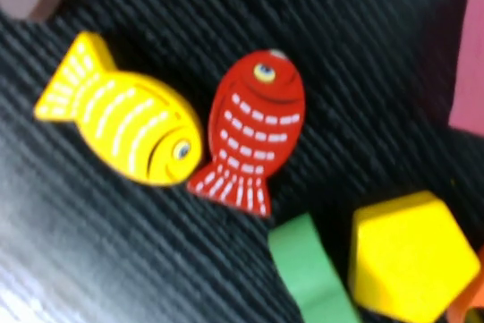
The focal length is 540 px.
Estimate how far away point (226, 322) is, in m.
0.163
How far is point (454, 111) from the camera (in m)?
0.148
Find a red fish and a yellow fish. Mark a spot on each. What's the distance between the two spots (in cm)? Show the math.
Red fish: pixel (249, 133), depth ≈ 13.8 cm
Yellow fish: pixel (121, 121), depth ≈ 13.5 cm
Gap in the image plane ≈ 3.2 cm
Depth gap = 13.8 - 13.5 = 0.3 cm
Straight-line distance = √(gap in the image plane² + depth gap²) = √(3.2² + 0.3²) = 3.2 cm
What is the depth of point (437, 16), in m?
0.145
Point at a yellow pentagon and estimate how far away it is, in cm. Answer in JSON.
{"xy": [407, 259], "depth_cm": 14.3}
